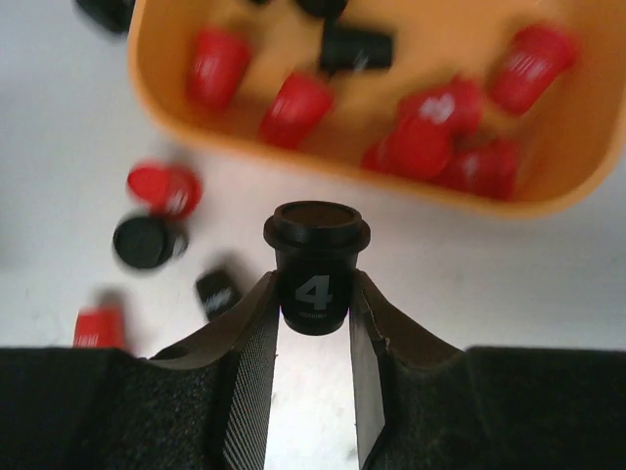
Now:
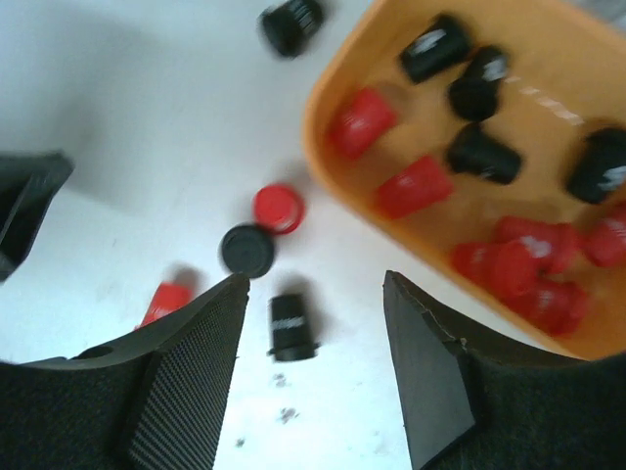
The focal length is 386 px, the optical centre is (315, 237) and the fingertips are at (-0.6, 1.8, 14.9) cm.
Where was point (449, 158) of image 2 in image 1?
[321, 67]
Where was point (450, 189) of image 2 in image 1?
[332, 96]
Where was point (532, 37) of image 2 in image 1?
out of view
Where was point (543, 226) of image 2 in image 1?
[438, 90]
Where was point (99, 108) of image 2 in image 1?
out of view
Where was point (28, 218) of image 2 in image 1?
out of view
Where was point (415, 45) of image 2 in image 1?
out of view
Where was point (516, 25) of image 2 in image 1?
out of view
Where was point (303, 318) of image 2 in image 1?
[231, 289]
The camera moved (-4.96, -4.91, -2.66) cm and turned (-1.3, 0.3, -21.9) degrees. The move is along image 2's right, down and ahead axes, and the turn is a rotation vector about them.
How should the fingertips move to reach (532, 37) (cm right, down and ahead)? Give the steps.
Same point in image 1: out of view, so can't triangulate
Estimated depth ≈ 23.7 cm
Right of the camera ≈ 13.5 cm
Down from the camera ≈ -12.5 cm
From the fingertips = (right, down, depth) - fingertips = (13.5, -12.5, 23.7) - (-0.6, 1.8, 14.9) = (14.1, -14.3, 8.8) cm
Between the fingers? no
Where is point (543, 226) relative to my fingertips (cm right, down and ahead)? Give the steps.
Same point in image 1: (438, 90)
Lens distortion: small
Without the rotation = (438, 90) rotated by (1.3, -0.3, 21.9) degrees = (485, 137)
Shift in y = 137 - 226 = -89 px
Pixels from centre = 137 - 237 = -100 px
Depth = (focal length × move down - pixels from centre × move ahead) / shift = (386 × (-4.91) - (-100) × (-2.66)) / (-89) = (-1895.26 - 266) / (-89) = -2161.26 / (-89) = 24.3 cm
Right of the camera ≈ 14.5 cm
Down from the camera ≈ -0.7 cm
From the fingertips = (right, down, depth) - fingertips = (14.5, -0.7, 24.3) - (-0.6, 1.8, 14.9) = (15.1, -2.5, 9.4) cm
Between the fingers? no
